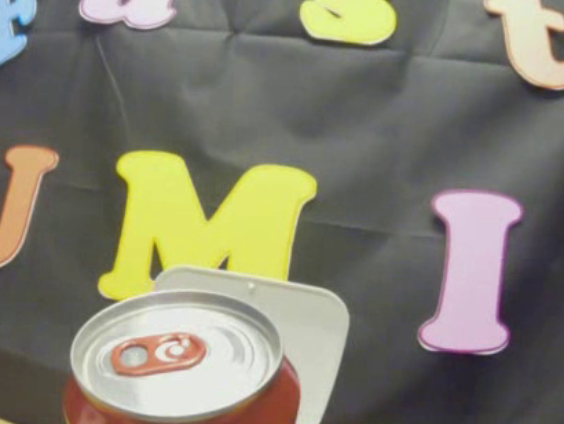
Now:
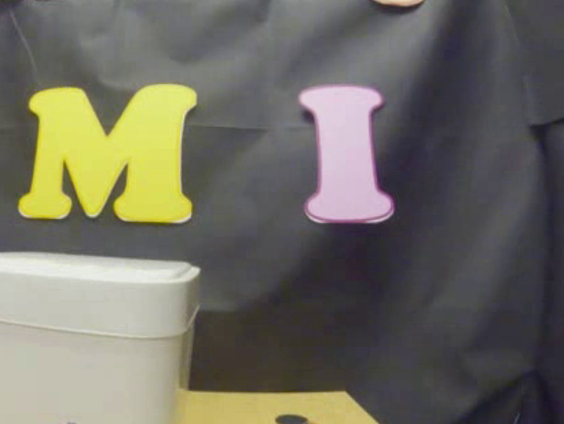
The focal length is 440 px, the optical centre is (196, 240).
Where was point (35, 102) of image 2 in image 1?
[123, 164]
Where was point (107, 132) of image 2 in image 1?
[208, 217]
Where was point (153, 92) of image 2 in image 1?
[265, 174]
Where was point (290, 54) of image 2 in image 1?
[426, 139]
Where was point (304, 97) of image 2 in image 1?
[439, 202]
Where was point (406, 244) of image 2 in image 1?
[509, 366]
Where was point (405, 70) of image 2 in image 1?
[548, 175]
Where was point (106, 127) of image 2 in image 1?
[207, 210]
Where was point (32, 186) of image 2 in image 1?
[115, 265]
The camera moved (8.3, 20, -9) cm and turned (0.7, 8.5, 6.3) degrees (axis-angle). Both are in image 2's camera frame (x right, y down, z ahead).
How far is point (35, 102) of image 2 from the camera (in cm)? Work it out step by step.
Same point in image 1: (123, 164)
Lens distortion: too large to triangulate
Depth by eye: about 84.7 cm
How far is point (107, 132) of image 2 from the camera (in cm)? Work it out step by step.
Same point in image 1: (208, 217)
Lens distortion: too large to triangulate
Depth by eye: about 83.1 cm
